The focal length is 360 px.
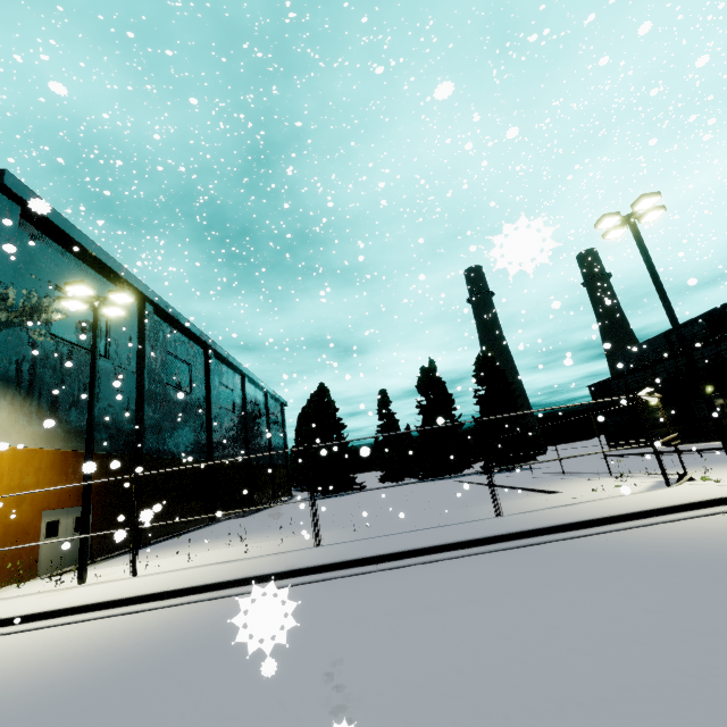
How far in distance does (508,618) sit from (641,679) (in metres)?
1.80

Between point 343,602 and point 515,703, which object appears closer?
point 515,703

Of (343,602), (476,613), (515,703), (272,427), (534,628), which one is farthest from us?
(272,427)

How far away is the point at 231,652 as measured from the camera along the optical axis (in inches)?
208

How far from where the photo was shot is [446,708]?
334 cm

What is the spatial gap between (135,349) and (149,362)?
45.3 inches

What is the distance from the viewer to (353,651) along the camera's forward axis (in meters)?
4.70

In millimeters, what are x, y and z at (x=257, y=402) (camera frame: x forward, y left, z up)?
(48906, 14290, -5273)

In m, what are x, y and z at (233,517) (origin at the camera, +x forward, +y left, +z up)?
(33.53, 12.00, -14.20)

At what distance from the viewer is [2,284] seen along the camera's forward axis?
46.8 feet

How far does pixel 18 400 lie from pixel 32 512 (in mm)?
4545

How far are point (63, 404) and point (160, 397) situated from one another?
27.7 ft

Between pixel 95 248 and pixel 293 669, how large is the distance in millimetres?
22327

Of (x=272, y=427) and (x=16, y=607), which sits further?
(x=272, y=427)

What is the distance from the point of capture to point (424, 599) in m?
6.13

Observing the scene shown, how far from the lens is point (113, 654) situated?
5.92 metres

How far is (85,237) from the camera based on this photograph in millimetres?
18688

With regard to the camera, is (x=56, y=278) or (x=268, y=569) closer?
(x=268, y=569)

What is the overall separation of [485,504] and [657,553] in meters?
9.01

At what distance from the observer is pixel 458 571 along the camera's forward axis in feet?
23.9

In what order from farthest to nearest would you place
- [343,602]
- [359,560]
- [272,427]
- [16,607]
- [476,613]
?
[272,427], [16,607], [359,560], [343,602], [476,613]

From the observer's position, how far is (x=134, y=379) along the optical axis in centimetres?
2261

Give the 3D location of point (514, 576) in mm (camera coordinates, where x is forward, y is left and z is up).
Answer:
(6535, -2706, -3829)
